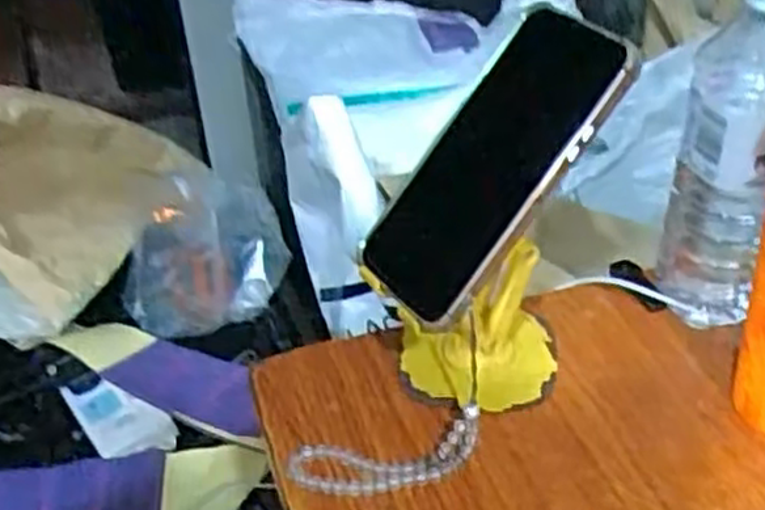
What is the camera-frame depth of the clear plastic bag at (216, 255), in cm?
103.1
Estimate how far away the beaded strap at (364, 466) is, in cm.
45.5
